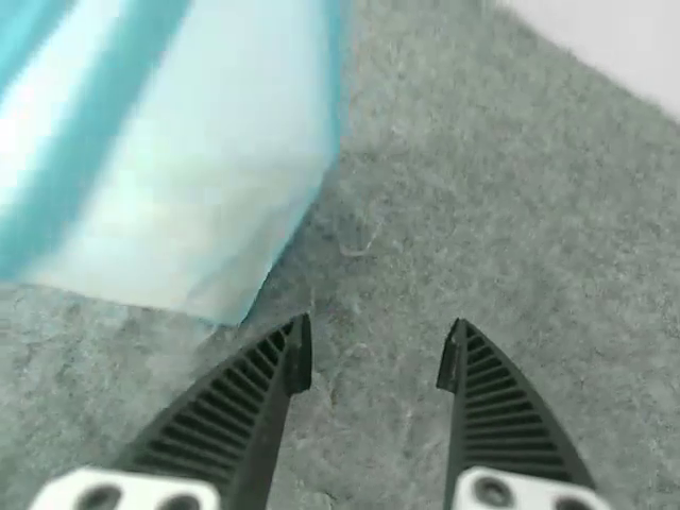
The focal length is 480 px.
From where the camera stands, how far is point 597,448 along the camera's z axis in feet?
0.897

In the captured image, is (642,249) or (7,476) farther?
(642,249)

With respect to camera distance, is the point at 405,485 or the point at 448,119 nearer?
the point at 405,485

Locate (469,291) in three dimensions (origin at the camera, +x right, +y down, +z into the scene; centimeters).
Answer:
(7.5, 2.3, 30.0)

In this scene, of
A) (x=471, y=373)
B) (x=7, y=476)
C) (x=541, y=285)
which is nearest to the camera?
(x=471, y=373)

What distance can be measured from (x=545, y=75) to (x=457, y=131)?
9.1cm

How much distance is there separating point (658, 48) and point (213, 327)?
35.0 centimetres

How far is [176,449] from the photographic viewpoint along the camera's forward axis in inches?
3.36

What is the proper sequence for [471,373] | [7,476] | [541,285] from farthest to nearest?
[541,285] > [7,476] > [471,373]

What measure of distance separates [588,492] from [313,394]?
20.6 cm

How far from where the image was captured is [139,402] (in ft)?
0.849

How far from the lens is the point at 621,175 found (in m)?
0.346

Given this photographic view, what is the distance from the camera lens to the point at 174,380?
0.264 m

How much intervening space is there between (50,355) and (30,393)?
2.1 centimetres

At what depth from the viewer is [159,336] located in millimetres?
272

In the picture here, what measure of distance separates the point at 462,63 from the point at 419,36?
4.1 centimetres

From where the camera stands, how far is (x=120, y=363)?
0.870 ft

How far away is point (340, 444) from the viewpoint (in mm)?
261

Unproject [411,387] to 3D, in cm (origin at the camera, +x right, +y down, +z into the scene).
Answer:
(3.6, 7.6, 27.5)

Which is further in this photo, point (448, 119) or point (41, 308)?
point (448, 119)

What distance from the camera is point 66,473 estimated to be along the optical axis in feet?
0.798

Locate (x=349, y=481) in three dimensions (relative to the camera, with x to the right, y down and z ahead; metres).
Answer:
(0.000, 0.120, 0.255)

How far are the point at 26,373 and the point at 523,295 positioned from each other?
0.290 m
